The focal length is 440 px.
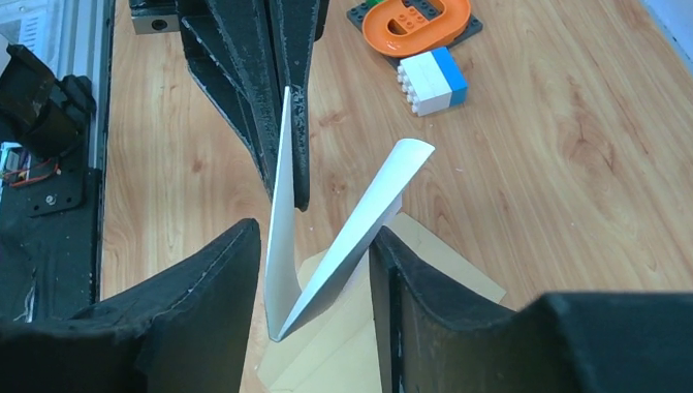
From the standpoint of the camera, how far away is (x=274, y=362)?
427 millimetres

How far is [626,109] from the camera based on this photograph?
50.8cm

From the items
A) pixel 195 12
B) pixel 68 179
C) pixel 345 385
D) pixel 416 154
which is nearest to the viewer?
pixel 416 154

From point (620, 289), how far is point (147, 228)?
493 millimetres

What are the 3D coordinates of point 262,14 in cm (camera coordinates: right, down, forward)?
(-2.5, -5.5, 13.0)

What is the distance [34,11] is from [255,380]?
0.65 metres

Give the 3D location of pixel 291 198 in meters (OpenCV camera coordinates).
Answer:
(-0.018, 0.000, 0.148)

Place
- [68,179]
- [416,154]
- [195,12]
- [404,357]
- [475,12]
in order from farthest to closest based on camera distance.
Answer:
[475,12], [68,179], [195,12], [416,154], [404,357]

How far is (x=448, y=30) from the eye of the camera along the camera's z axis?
1.774 ft

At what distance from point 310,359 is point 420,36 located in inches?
15.31

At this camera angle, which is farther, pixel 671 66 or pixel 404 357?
pixel 671 66

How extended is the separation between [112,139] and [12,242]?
16.2 centimetres

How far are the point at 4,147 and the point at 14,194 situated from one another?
0.08m

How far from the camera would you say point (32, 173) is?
20.61 inches

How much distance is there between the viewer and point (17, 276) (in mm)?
479

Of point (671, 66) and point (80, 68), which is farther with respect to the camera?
point (80, 68)

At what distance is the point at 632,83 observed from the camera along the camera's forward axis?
0.52 metres

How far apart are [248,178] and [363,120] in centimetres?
15.2

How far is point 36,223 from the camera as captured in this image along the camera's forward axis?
1.649ft

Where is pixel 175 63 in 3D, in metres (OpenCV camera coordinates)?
(-0.235, -0.182, 0.590)

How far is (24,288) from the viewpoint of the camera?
473 mm

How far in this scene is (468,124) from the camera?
516 millimetres
